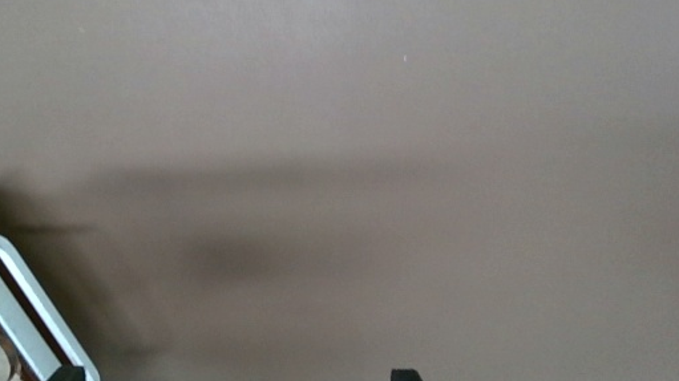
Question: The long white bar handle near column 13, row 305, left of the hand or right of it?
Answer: left

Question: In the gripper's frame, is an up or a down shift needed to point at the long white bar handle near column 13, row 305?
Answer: down

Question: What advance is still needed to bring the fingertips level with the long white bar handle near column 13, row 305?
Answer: about 0.267 m

